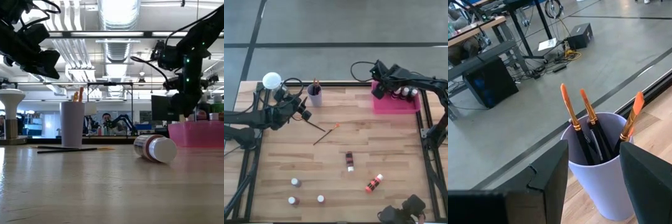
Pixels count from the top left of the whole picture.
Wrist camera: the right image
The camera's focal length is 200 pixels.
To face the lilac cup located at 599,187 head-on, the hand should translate 0.5 inches to the right and 3.4 inches down.
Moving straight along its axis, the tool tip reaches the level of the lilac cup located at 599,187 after 2.9 inches.
